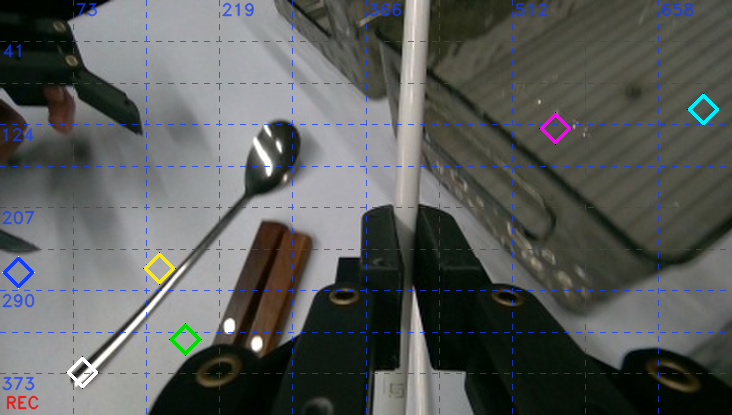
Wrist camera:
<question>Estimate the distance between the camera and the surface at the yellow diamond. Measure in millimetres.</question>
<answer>224 mm</answer>
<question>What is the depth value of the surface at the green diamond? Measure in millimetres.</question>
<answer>200 mm</answer>
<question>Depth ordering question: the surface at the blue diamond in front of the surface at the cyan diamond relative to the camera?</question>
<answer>nope</answer>
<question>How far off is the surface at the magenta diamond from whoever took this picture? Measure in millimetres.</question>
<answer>221 mm</answer>
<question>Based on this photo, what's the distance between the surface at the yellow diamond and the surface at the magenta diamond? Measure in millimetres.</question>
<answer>250 mm</answer>
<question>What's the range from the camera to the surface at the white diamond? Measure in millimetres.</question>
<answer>201 mm</answer>
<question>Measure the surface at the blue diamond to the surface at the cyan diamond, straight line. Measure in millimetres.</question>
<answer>428 mm</answer>
